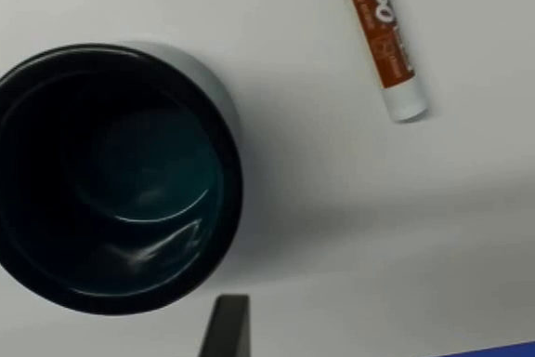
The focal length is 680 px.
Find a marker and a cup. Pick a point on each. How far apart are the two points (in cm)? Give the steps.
Marker: at (403, 95), depth ≈ 33.5 cm
Cup: at (89, 174), depth ≈ 33.3 cm
Difference across the image ≈ 15.8 cm
Depth difference = 33.5 - 33.3 = 0.2 cm
Straight-line distance = √(difference across the image² + depth difference²) = √(15.8² + 0.2²) = 15.8 cm
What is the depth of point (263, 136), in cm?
34.3
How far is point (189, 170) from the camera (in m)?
0.33
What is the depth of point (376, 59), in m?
0.33
